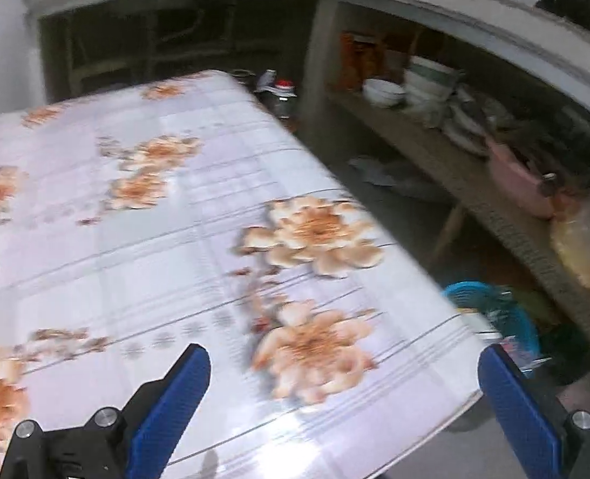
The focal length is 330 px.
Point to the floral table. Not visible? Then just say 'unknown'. [124, 246]
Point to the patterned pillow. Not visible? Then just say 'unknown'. unknown
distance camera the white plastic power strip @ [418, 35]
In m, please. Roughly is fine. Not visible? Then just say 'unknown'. unknown
